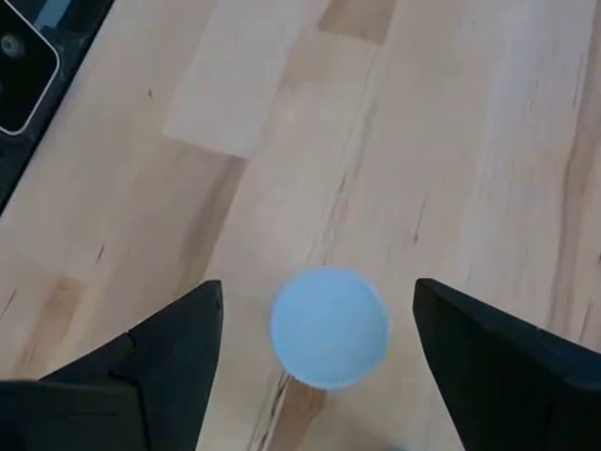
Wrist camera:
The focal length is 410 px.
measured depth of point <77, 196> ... 169 mm.
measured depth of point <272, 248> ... 158 mm.
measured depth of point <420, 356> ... 145 mm.
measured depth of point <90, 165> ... 172 mm.
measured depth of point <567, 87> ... 170 mm.
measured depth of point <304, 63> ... 180 mm.
